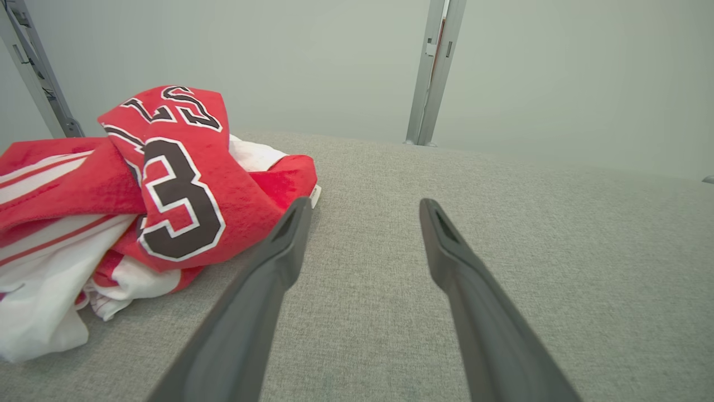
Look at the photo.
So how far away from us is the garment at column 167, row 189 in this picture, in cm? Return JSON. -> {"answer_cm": 15.5}
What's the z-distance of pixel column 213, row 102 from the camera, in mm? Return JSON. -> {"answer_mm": 221}
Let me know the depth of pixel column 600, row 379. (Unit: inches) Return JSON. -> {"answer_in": 6.7}
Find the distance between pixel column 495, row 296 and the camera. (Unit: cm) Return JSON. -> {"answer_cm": 6.6}
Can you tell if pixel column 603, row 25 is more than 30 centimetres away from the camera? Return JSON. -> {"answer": true}
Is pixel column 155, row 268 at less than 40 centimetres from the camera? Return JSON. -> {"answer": true}
